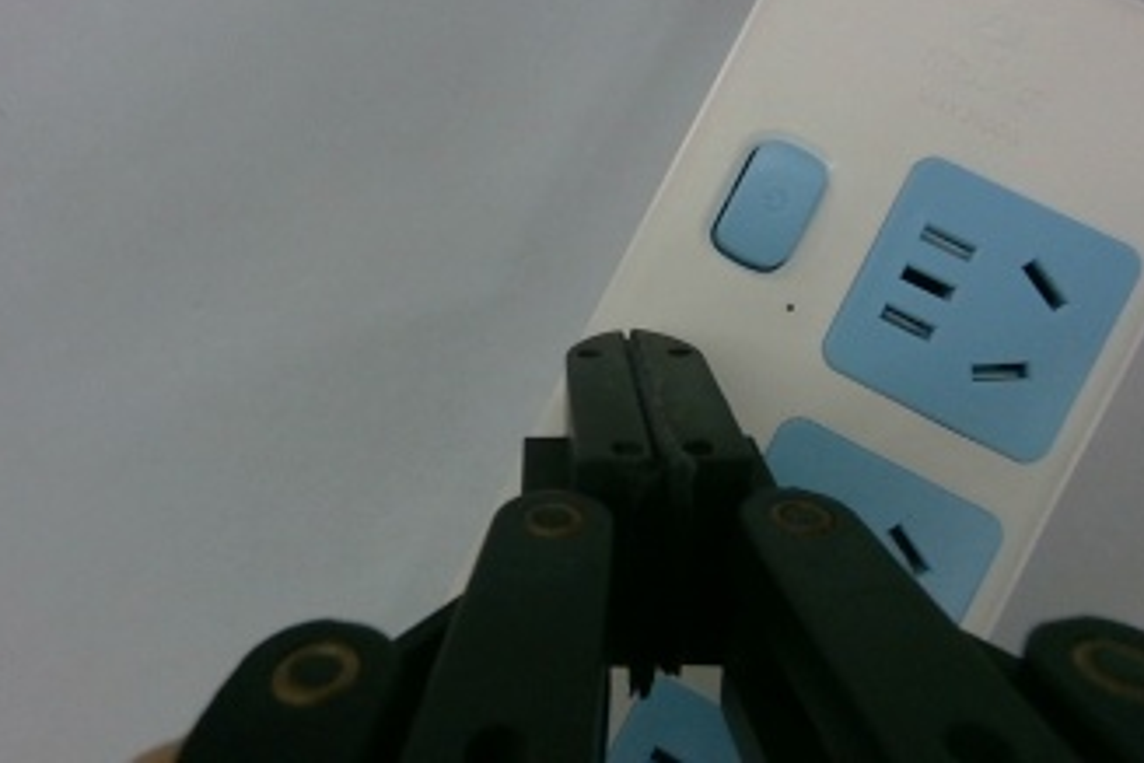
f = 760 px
Please check if the small blue button near column 774, row 197's width goes beyond 1in.
A: No
B: Yes
A
In three-dimensional space, how far apart are the power strip near column 960, row 145 and the small blue button near column 774, row 197?
A: 0.5in
B: 0.2in
C: 0.1in
D: 1.1in
D
Looking at this picture, how long is the small blue button near column 774, row 197?
A: 1.5in
B: 0.7in
B
depth from camera for the power strip near column 960, row 145
A: 8.0in
B: 4.3in
C: 27.9in
D: 14.9in
B
